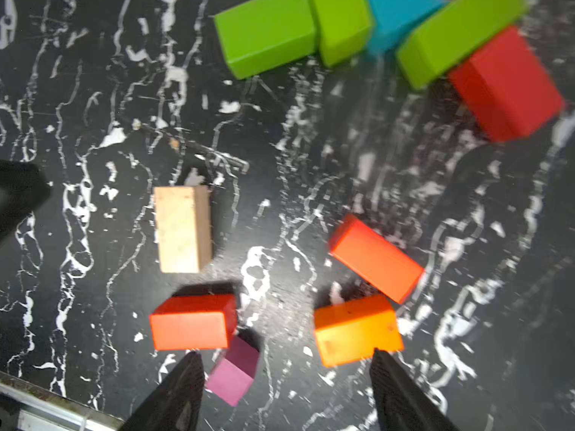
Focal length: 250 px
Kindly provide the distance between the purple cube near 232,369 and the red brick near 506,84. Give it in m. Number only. 0.258
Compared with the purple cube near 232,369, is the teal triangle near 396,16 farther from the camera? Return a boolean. False
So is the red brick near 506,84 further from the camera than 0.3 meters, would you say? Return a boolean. False
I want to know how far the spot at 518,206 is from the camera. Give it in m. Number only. 0.190
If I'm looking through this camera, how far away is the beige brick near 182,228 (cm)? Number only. 18.0
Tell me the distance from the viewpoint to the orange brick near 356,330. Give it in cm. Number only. 18.1
